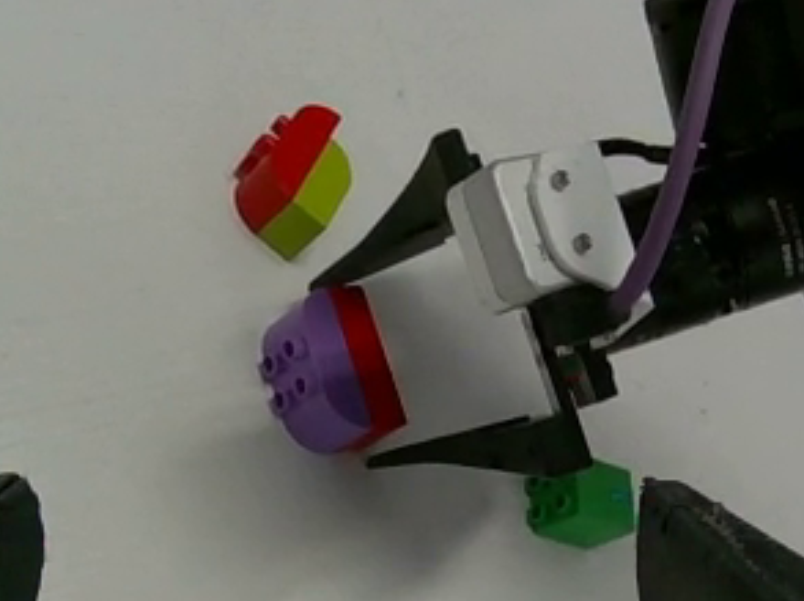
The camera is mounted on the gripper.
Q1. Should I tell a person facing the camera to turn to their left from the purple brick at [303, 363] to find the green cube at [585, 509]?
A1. yes

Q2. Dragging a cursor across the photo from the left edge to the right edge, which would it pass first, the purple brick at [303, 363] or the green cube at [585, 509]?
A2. the purple brick

